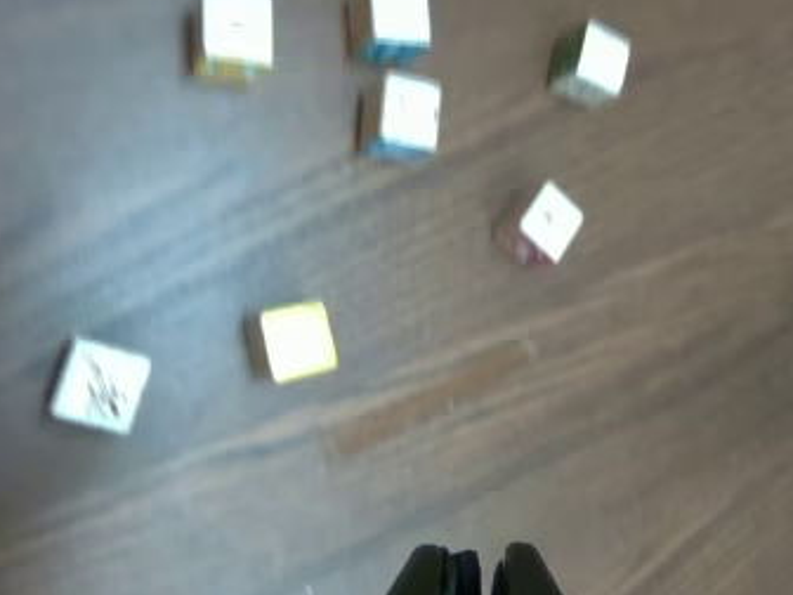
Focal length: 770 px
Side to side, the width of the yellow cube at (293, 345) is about 3.4 cm.
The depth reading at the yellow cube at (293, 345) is 33.5 cm.
